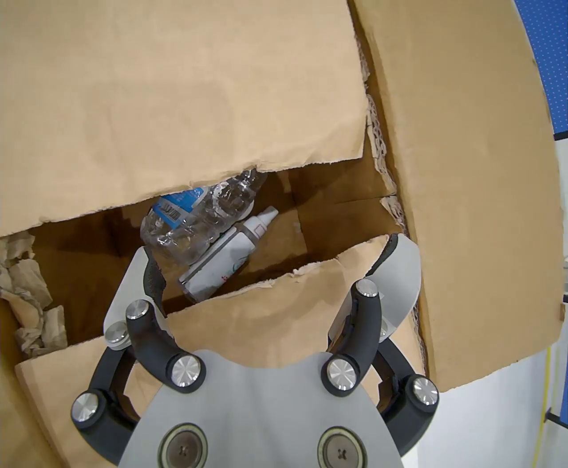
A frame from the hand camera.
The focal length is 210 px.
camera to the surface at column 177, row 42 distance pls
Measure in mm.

250

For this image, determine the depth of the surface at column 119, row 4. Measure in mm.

226

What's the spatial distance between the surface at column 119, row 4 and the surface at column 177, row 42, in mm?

76

